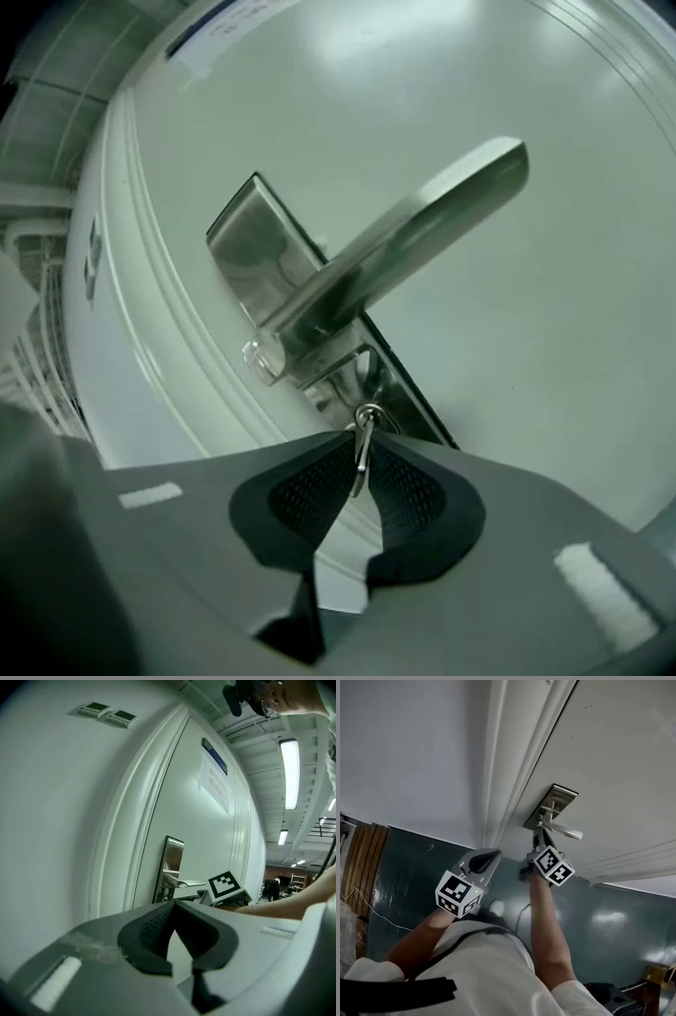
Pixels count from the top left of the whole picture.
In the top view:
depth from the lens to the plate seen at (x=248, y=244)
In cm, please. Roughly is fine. 12 cm.
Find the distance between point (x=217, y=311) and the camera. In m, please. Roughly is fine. 0.15 m.
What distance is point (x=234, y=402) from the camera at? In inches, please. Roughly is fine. 6 in.
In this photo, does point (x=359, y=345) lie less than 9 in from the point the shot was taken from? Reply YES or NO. YES.
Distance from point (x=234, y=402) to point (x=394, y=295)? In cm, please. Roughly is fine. 16 cm.
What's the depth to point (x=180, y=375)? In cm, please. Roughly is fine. 17 cm.
